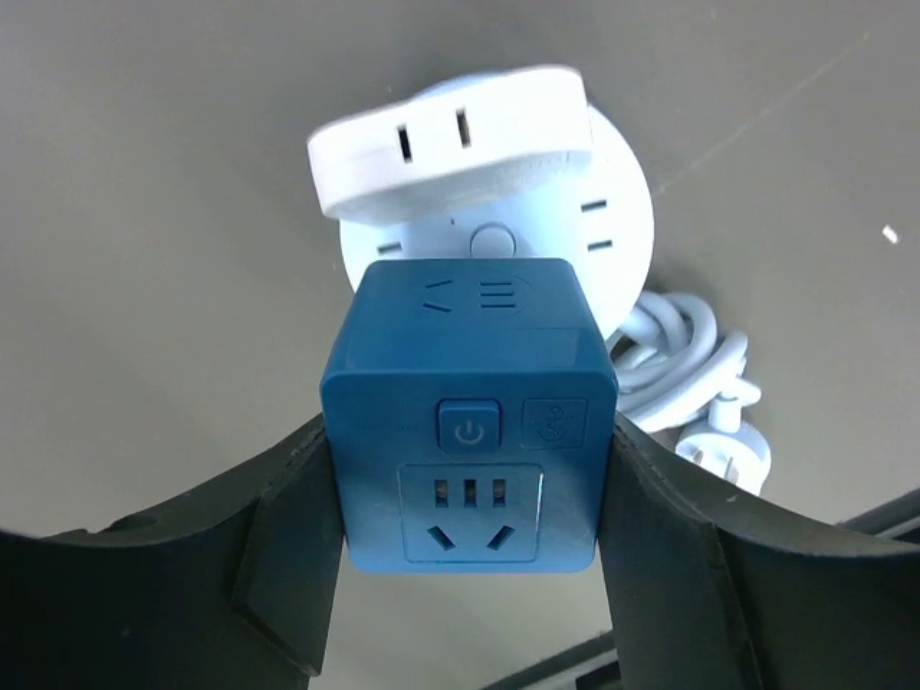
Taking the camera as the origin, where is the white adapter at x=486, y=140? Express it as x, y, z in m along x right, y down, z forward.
0.004, -0.042, 0.114
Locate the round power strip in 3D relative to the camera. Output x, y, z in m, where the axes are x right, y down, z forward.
0.039, -0.038, 0.174
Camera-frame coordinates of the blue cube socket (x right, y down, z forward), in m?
0.001, 0.007, 0.107
